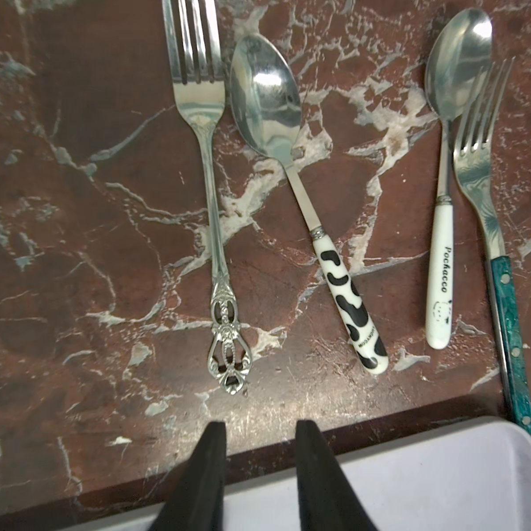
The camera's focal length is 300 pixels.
lateral and vertical end effector move to the ornate all-silver metal fork at (197, 82) = 1 inch left and 4 inches up.
TCP centering move for the cow-patterned-handle steel spoon = 0 inches right and 4 inches up.
